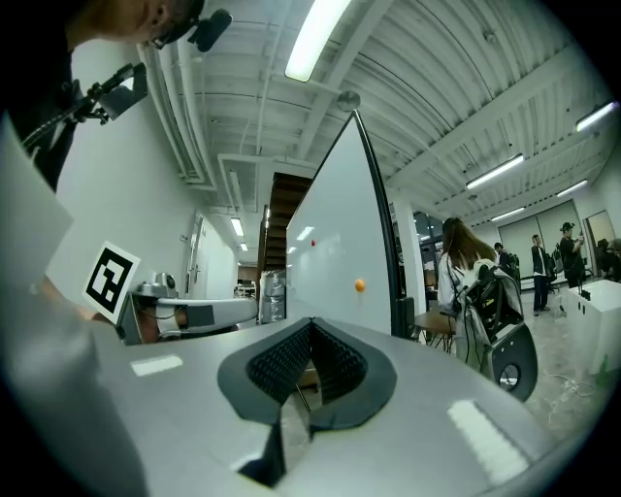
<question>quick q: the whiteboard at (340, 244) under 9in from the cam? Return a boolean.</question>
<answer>false</answer>
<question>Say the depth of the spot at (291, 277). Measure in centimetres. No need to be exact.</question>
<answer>113cm</answer>
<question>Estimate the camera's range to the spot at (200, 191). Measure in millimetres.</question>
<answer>2199mm</answer>
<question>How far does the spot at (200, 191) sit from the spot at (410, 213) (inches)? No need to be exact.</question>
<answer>153in</answer>
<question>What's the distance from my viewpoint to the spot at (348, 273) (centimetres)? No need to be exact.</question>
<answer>41cm</answer>
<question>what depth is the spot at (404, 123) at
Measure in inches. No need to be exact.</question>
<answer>49in</answer>
